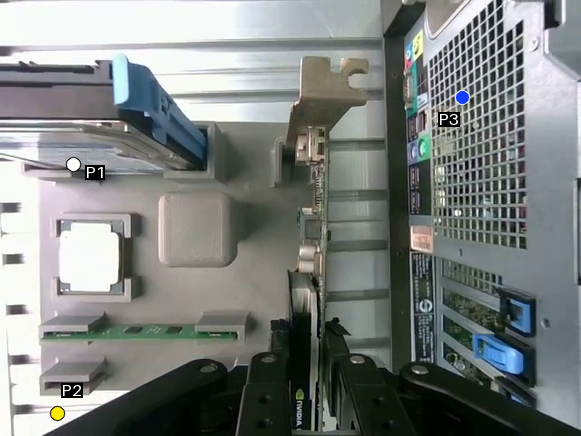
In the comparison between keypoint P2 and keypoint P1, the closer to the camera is keypoint P1.
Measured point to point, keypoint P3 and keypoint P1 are 227 millimetres apart.
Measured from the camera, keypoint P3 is 189 millimetres away.
